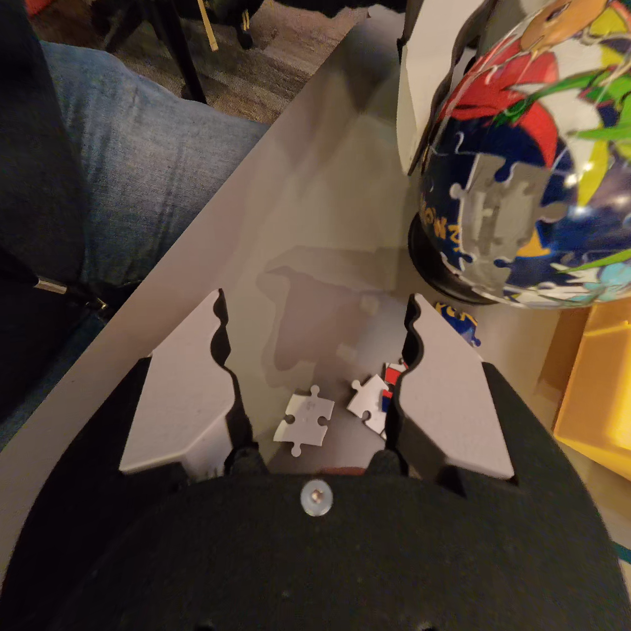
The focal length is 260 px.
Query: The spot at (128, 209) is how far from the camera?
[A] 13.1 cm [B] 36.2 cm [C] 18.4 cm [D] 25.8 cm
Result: D
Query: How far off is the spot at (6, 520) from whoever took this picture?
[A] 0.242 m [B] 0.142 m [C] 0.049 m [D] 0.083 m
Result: B
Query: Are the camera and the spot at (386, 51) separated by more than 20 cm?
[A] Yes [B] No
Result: A
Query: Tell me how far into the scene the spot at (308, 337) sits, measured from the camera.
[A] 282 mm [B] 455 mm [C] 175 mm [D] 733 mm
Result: C
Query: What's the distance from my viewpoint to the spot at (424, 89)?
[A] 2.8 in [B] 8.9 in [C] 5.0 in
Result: C
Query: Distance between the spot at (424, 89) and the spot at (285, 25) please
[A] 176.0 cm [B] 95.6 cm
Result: A
